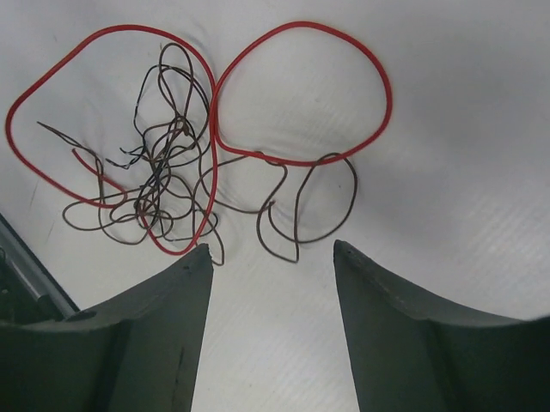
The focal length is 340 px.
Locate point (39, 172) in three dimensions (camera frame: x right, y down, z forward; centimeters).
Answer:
(-24.3, -4.0, 34.1)

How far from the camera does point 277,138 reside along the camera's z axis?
222 millimetres

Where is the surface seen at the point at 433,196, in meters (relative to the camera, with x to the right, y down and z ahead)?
(0.088, -0.008, 0.186)

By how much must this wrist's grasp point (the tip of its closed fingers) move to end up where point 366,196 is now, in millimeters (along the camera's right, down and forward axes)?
(56, -26, 52)

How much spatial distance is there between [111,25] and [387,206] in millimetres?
261

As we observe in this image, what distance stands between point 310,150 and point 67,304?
1.041 feet

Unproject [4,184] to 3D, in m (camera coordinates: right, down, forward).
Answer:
(-0.307, -0.030, 0.376)

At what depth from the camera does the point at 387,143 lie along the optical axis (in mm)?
192

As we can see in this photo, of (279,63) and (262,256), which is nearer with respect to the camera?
(279,63)

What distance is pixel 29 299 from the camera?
14.72 inches

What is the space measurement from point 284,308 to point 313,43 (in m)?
0.176

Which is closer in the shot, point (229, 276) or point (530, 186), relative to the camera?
point (530, 186)

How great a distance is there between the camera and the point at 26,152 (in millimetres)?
348

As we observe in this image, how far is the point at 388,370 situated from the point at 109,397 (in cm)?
6.1

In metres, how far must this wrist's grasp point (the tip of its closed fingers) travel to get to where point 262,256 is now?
0.092

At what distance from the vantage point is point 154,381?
7.7cm

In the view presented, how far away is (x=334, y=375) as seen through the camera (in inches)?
8.98

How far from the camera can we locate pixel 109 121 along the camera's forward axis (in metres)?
0.288

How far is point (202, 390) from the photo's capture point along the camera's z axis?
0.936ft

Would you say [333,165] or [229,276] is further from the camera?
[229,276]

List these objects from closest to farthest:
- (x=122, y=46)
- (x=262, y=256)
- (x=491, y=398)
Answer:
(x=491, y=398), (x=262, y=256), (x=122, y=46)

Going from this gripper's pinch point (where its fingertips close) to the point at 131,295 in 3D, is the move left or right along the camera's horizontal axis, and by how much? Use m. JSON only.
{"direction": "left", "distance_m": 0.037}

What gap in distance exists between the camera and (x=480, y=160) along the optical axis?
0.173 m

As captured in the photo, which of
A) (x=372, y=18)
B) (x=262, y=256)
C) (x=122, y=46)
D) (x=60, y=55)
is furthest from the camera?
(x=60, y=55)

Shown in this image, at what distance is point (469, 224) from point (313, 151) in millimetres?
98

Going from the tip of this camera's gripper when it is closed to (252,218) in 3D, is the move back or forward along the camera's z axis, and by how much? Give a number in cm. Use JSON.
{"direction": "forward", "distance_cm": 8.9}

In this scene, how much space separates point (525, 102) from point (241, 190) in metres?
0.171
